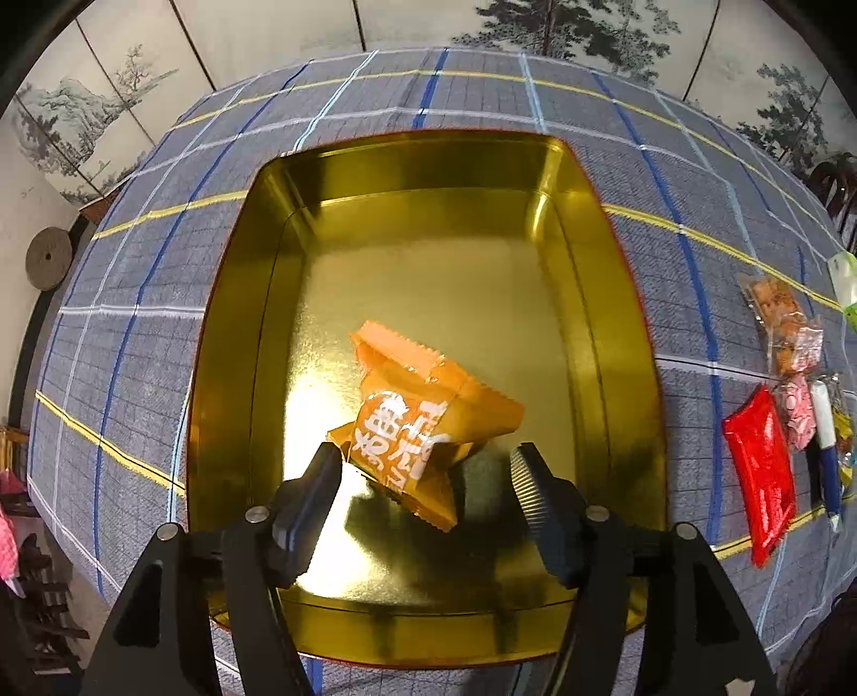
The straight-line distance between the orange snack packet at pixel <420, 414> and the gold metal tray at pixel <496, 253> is 0.115 m.
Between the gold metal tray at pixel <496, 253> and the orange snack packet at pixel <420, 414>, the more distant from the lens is the gold metal tray.
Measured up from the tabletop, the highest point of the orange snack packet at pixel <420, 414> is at 0.048 m.
